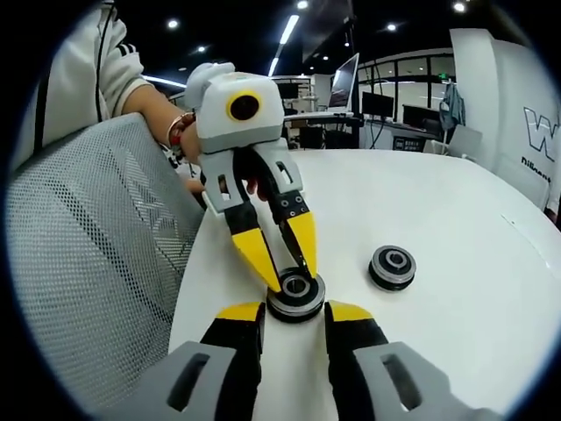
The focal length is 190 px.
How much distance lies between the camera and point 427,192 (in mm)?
284

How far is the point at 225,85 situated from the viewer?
0.10 m

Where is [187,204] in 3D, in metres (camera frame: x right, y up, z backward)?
(-0.147, 0.016, -0.239)

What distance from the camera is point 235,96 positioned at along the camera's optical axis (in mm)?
110

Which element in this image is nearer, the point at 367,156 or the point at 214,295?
the point at 214,295

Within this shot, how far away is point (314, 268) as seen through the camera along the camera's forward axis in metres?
0.13

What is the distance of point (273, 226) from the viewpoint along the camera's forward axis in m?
0.22

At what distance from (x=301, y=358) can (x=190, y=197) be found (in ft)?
0.83

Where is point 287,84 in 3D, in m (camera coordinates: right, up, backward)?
(-0.041, 2.480, -2.889)

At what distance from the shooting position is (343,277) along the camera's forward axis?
0.15 m

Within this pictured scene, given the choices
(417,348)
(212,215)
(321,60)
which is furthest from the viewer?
(321,60)

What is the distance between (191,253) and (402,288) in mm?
212

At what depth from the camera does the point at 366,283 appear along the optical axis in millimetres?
142

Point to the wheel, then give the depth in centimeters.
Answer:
(296, 294), 11.8 centimeters

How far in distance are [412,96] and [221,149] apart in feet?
13.71

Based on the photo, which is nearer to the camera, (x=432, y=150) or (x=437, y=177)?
(x=437, y=177)

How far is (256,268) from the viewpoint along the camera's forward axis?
0.12 metres

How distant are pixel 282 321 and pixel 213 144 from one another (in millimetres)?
150
